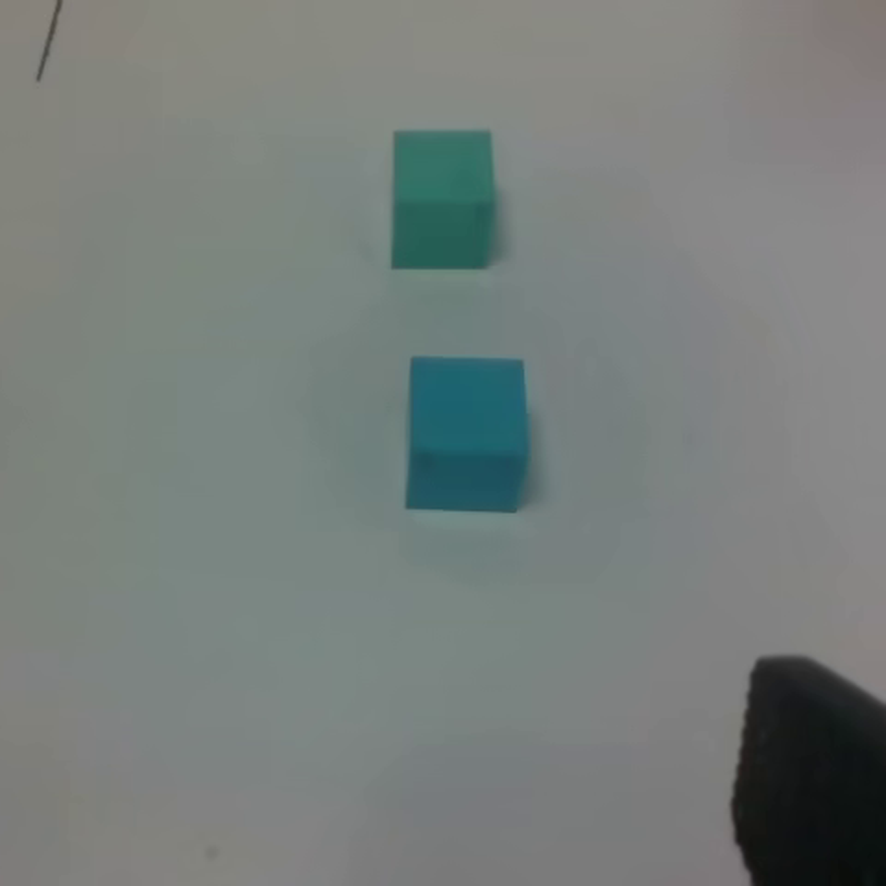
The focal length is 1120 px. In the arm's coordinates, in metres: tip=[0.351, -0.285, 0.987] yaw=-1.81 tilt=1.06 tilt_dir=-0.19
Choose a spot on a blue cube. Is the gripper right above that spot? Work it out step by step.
Blue cube: at (466, 434)
Going straight down, the gripper lands: below the image
Gap right in the image ≈ 0.047 m
Gap up in the image ≈ 0.184 m
Image right, in the arm's axes = (cos(yaw), sin(yaw)) = (cos(-1.81), sin(-1.81)) = (-0.237, -0.972)
Image up, in the arm's axes = (-sin(yaw), cos(yaw)) = (0.972, -0.237)
Move = gap right × image right + gap up × image up = 0.047 × (-0.237, -0.972) + 0.184 × (0.972, -0.237) = (0.168, -0.089) m
Goal = tip + move = (0.351, -0.285) + (0.168, -0.089) = (0.519, -0.374) m
Length of the move = √(0.168² + (-0.089)²) = 0.190 m
Lined up (within 0.02 m)? 0.190 ≥ 0.02, so no
